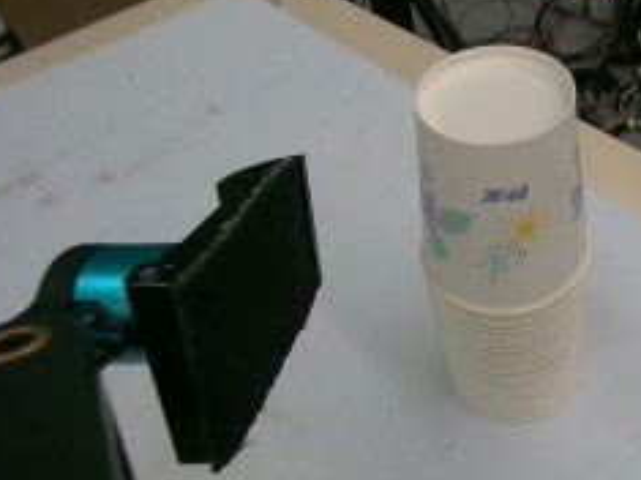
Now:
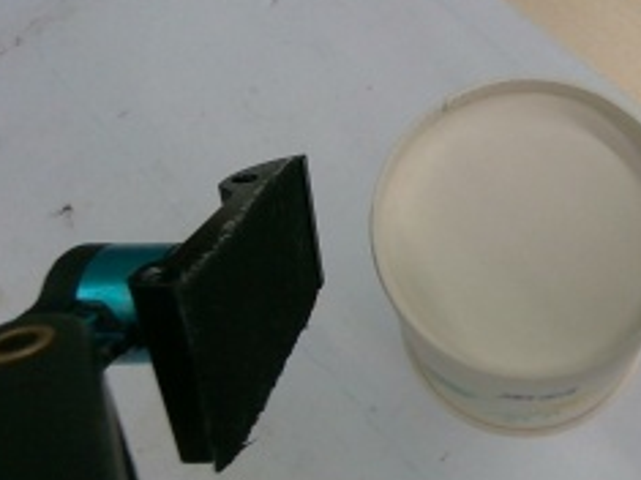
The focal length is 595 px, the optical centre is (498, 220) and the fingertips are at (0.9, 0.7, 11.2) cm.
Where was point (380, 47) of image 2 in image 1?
[398, 164]
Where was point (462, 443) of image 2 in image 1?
[465, 433]
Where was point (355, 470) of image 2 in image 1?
[374, 459]
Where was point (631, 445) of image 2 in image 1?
[607, 428]
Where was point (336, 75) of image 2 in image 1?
[366, 182]
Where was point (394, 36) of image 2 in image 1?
[408, 156]
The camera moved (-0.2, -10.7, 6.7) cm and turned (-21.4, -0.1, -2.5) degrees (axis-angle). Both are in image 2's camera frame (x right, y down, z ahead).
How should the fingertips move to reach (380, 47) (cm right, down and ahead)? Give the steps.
Match in image 1: (398, 164)
Lens distortion: small
Corrected for the turn = (398, 164) rotated by (21.4, 0.1, 2.5) degrees = (396, -85)
Parallax in y = -85 - 47 = -132 px
Pixels from centre = -85 - 220 = -305 px
Depth = (focal length × move down - pixels from centre × move ahead) / parallax = (595 × (-10.7) - (-305) × 6.7) / (-132) = (-6366.5 - (-2043.5)) / (-132) = -4323 / (-132) = 32.8 cm
Right of the camera = (x - centre x) × depth / focal length = (380 - 498) × 32.8 / 595 = -6.5 cm
Down from the camera = (y - centre y) × depth / focal length = (47 - 220) × 32.8 / 595 = -9.5 cm
From the fingertips = (right, down, depth) - fingertips = (-6.5, -9.5, 32.8) - (0.9, 0.7, 11.2) = (-7.4, -10.2, 21.6) cm
Between the fingers? no
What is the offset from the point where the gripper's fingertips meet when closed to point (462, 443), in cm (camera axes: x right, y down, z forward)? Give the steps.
Match in image 1: (465, 433)
Lens distortion: small
Corrected for the turn = (465, 433) rotated by (21.4, 0.1, 2.5) degrees = (464, 201)
Parallax in y = 201 - 443 = -242 px
Pixels from centre = 201 - 220 = -19 px
Depth = (focal length × move down - pixels from centre × move ahead) / parallax = (595 × (-10.7) - (-19) × 6.7) / (-242) = (-6366.5 - (-127.3)) / (-242) = -6239.2 / (-242) = 25.8 cm
Right of the camera = (x - centre x) × depth / focal length = (462 - 498) × 25.8 / 595 = -1.6 cm
Down from the camera = (y - centre y) × depth / focal length = (443 - 220) × 25.8 / 595 = 9.7 cm
From the fingertips = (right, down, depth) - fingertips = (-1.6, 9.7, 25.8) - (0.9, 0.7, 11.2) = (-2.5, 9.0, 14.6) cm
Between the fingers? no
